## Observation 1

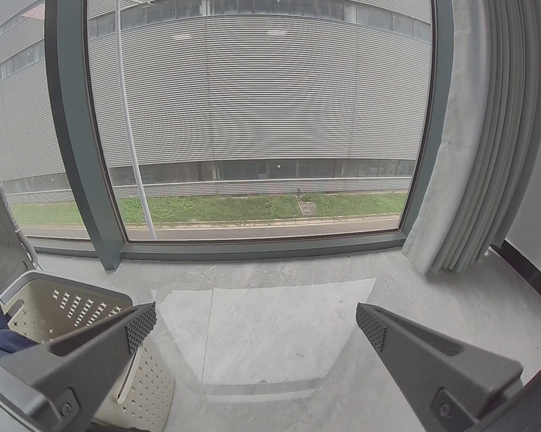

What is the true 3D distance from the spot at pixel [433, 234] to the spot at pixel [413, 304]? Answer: about 29.3 cm
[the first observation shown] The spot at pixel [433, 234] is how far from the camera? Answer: about 77.9 cm
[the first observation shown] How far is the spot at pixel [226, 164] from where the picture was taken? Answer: about 82.6 cm
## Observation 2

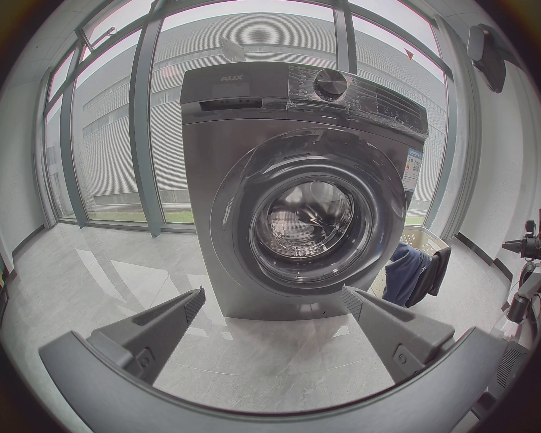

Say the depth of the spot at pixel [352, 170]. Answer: about 25.4 cm
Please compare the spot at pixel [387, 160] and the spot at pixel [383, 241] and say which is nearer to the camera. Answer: the spot at pixel [387, 160]
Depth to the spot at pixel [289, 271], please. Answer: about 42.2 cm
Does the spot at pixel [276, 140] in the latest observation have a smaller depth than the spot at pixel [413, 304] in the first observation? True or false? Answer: true
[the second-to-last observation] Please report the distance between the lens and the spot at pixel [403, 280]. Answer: about 86.1 cm
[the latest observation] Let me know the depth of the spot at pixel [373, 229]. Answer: about 31.9 cm
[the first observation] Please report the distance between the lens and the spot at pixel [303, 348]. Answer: about 61.9 cm
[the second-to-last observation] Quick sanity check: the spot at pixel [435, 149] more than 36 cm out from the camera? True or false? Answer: true
